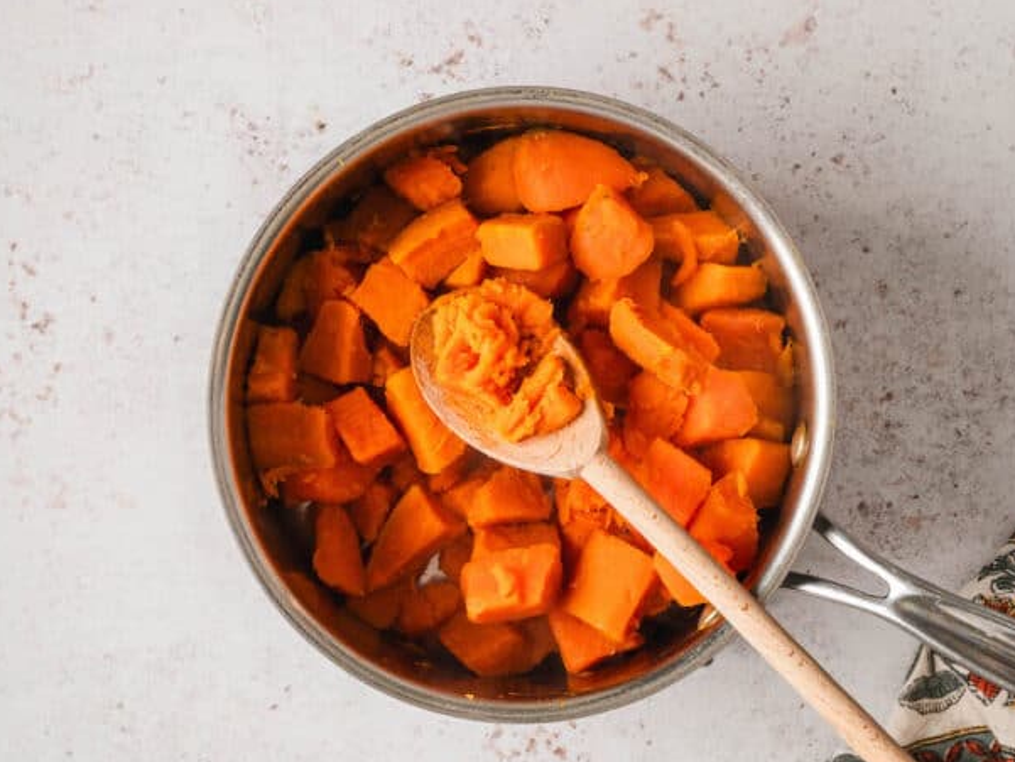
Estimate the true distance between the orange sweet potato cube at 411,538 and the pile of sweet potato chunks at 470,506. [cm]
around 2.3cm
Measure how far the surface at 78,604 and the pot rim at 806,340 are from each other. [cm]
around 27.8cm
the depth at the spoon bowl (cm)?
around 56.5cm
